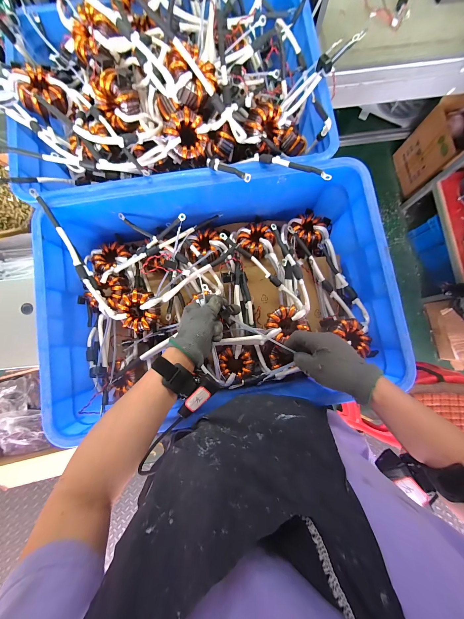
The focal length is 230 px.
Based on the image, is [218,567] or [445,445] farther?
[445,445]

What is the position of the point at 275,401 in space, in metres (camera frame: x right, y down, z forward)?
(0.060, 0.127, 0.323)

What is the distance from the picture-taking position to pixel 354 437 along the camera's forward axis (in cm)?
35.4

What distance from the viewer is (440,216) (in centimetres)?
124.4

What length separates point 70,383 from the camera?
42.5cm

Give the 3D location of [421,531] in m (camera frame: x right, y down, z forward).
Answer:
(0.146, 0.170, 0.179)

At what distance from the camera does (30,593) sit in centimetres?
17.4

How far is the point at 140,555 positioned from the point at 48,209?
0.510m

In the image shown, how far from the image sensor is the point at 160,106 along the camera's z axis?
0.433 metres

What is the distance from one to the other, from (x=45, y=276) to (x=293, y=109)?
560 millimetres

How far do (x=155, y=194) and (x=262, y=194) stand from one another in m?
0.210

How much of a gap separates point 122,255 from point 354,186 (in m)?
0.490

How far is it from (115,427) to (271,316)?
11.68 inches

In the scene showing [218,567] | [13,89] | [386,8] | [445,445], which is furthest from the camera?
[386,8]

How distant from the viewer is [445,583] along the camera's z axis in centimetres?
14.8

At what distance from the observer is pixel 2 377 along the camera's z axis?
103.5 centimetres

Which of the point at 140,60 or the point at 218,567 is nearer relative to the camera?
the point at 218,567

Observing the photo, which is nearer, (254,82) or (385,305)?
(385,305)

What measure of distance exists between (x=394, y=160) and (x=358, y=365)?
1820 millimetres

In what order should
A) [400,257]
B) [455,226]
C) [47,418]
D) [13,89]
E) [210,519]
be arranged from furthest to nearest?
[400,257] > [455,226] > [13,89] > [47,418] > [210,519]

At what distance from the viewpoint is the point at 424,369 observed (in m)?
0.933

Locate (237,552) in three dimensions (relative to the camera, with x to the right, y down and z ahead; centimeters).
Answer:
(0.3, 14.5, 13.9)

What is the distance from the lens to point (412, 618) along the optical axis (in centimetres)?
13.2
